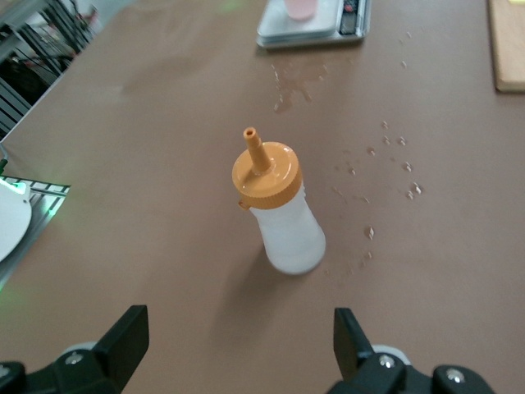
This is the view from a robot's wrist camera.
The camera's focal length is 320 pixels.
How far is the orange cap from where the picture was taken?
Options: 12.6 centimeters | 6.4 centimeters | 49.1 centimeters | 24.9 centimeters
24.9 centimeters
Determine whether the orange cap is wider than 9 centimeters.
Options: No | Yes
No
